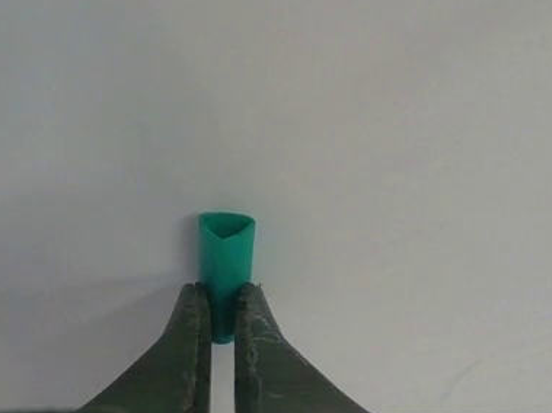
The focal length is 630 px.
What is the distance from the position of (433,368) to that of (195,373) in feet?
0.271

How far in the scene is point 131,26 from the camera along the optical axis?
125 mm

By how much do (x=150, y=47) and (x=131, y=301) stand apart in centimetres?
6.6

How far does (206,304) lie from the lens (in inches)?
5.11

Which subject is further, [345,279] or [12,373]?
[12,373]

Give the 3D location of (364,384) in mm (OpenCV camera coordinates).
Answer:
(22, 46, 161)

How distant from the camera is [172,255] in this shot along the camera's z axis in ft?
0.491

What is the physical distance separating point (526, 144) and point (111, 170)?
8.8 cm

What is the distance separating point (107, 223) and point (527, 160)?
0.308ft

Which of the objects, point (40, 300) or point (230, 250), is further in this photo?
point (40, 300)

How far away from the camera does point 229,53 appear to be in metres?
0.125

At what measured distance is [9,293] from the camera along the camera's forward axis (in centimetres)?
16.2

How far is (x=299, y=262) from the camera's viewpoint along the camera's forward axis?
0.480 feet

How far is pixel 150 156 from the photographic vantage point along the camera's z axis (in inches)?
5.44

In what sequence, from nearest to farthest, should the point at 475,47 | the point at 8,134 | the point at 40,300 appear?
1. the point at 475,47
2. the point at 8,134
3. the point at 40,300

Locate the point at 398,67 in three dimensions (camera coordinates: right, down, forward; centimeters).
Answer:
(2.3, -2.7, 12.3)

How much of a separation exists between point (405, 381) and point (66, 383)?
0.094m

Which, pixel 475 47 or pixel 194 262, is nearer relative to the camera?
pixel 475 47

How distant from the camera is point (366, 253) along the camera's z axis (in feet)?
0.469

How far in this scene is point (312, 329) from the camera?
15.5 centimetres

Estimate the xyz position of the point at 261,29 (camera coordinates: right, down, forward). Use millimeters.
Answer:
(-3, -34, 123)

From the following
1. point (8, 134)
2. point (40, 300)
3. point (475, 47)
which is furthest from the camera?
point (40, 300)

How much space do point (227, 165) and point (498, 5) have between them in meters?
0.061
